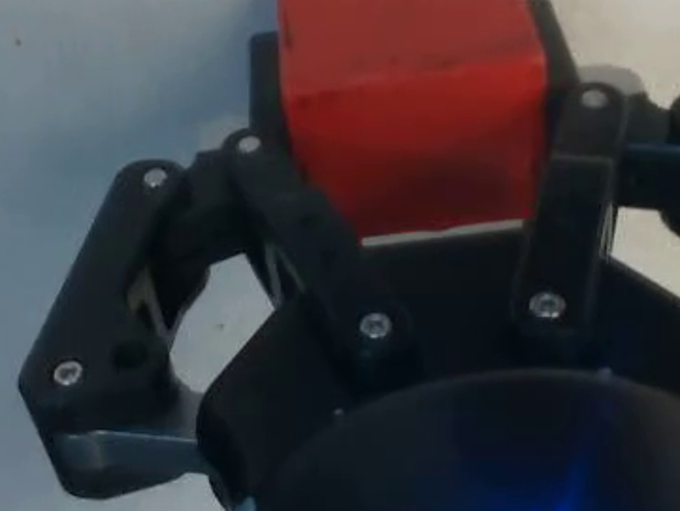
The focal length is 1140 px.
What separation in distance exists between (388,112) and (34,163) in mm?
113

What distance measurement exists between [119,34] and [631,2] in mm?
118

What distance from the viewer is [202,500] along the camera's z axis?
0.39 meters

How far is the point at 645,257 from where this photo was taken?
1.052 feet

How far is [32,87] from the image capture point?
0.27 meters

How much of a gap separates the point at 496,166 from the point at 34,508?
240 mm

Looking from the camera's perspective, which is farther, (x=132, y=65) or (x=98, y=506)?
(x=98, y=506)

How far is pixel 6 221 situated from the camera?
0.30 m

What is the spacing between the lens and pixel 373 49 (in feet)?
0.74

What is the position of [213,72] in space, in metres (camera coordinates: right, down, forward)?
(-0.030, -0.044, 0.273)

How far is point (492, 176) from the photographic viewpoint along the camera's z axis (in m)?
0.23

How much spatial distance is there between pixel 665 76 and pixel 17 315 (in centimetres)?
18.8

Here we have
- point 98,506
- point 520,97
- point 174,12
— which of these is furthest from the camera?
point 98,506

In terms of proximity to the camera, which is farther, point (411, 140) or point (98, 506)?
point (98, 506)

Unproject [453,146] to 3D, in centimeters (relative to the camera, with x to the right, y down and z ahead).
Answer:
(2.2, -2.1, 22.4)

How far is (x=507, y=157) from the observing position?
0.23 meters

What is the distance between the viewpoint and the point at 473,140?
0.733 feet

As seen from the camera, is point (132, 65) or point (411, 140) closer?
point (411, 140)

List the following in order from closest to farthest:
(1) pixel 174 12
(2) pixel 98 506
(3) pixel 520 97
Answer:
(3) pixel 520 97 → (1) pixel 174 12 → (2) pixel 98 506

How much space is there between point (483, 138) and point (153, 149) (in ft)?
0.33

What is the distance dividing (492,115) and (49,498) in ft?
0.79

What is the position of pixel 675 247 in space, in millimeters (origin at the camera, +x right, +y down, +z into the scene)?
(91, -2, 318)

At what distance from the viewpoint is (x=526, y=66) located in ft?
0.70
